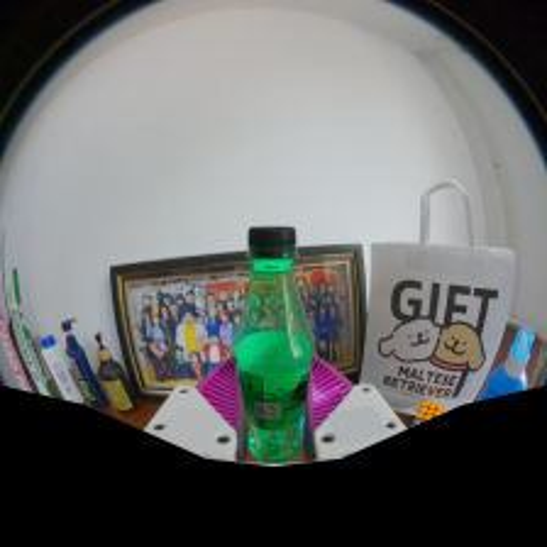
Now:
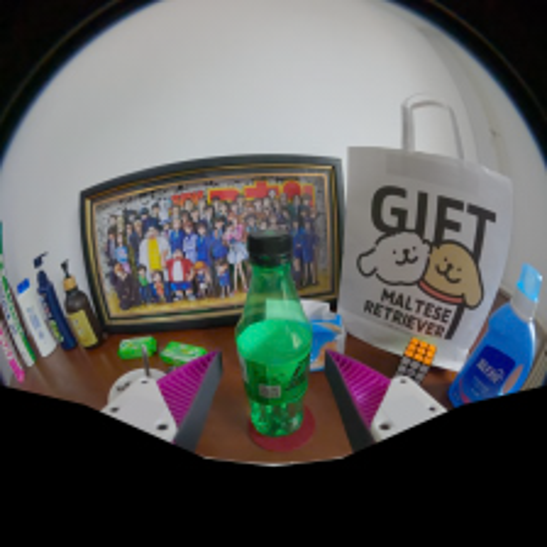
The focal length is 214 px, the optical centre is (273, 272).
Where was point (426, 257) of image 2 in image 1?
[436, 337]
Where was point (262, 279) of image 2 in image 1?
moved
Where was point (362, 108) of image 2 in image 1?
[377, 181]
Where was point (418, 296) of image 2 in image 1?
[429, 369]
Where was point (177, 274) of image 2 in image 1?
[213, 356]
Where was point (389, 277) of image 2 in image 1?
[405, 356]
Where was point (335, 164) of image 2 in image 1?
[357, 250]
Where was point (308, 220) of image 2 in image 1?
[333, 306]
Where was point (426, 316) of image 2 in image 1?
[435, 383]
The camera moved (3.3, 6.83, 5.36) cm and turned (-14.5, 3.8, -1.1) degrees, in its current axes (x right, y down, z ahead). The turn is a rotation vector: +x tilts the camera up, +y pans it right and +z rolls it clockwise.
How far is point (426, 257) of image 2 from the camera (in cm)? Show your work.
Match in image 1: (436, 337)
Lens distortion: too large to triangulate
Estimated depth ~ 26.5 cm
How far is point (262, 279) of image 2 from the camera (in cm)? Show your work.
Match in image 1: it moved, so can't triangulate
Estimated depth ~ 14.3 cm
